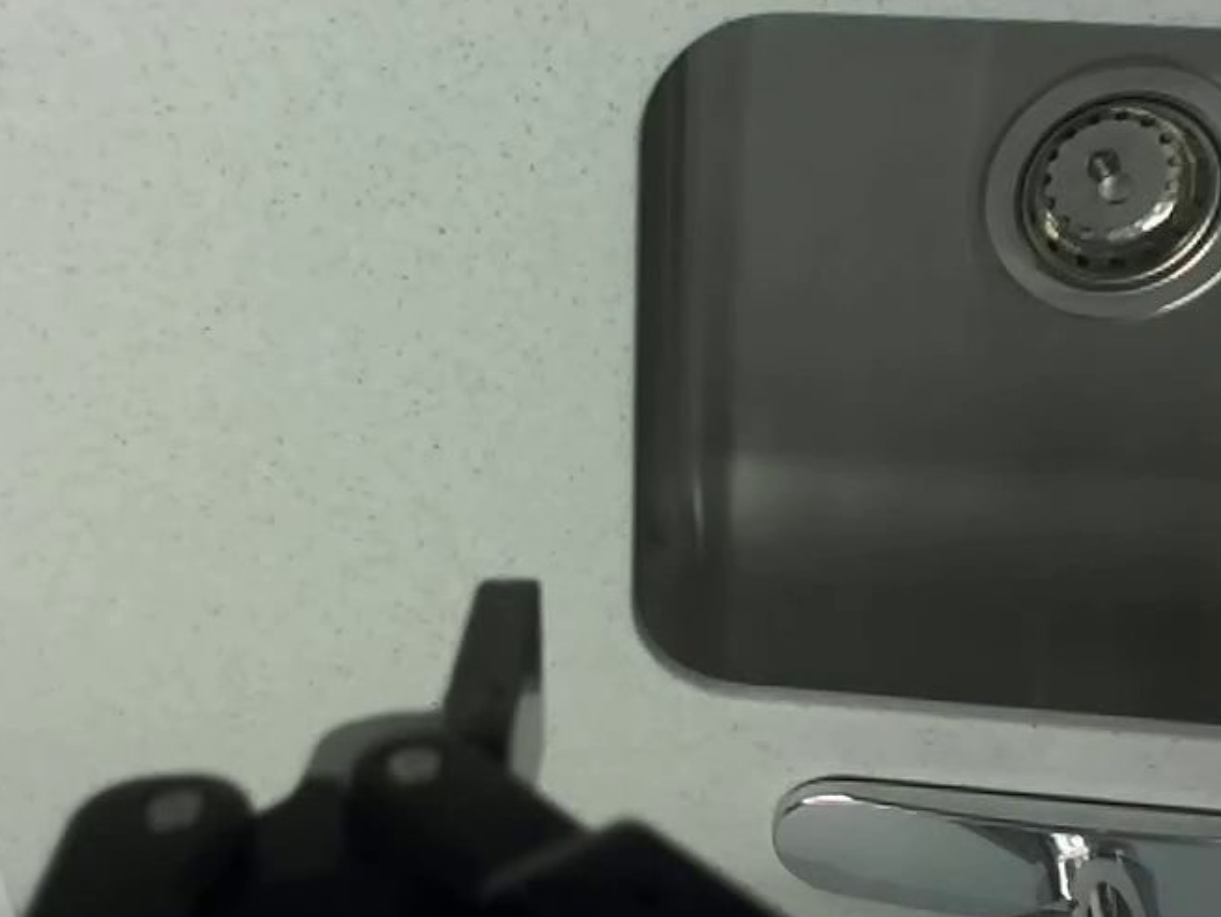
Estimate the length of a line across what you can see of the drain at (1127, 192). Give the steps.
Physical size ~ 11.1 cm
Edges: (1127, 64), (1127, 316)
Size in the image = 316 - 64 = 252 px
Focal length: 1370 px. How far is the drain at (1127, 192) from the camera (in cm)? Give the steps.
Depth = focal length * physical size / size in the image = 1370 * 11.1 / 252 = 60.3 cm
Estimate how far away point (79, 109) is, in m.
0.449
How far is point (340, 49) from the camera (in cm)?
42.9
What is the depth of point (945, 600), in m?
0.633
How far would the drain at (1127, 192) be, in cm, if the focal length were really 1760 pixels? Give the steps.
Depth = focal length * physical size / size in the image = 1760 * 11.1 / 252 = 77.5 cm
